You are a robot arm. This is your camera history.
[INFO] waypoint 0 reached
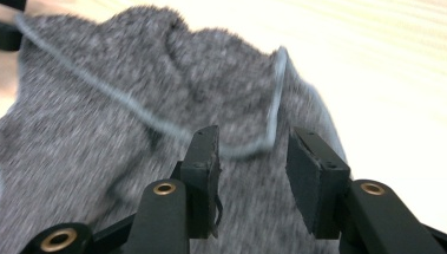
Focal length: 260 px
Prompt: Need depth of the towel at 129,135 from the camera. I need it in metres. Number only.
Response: 0.18

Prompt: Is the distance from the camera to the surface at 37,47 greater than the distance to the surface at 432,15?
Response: yes

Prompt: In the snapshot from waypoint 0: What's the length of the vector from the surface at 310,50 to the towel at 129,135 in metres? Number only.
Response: 0.15

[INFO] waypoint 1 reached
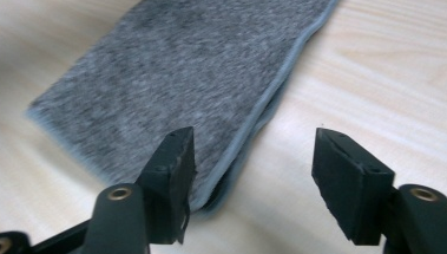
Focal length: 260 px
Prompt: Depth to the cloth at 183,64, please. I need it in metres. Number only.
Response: 0.19

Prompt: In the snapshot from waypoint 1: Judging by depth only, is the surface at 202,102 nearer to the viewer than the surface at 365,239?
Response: no

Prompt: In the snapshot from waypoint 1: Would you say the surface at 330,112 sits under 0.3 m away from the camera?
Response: yes

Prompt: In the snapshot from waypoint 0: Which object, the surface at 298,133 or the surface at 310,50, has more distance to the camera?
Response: surface at 310,50

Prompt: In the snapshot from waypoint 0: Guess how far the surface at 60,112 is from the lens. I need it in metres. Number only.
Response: 0.20

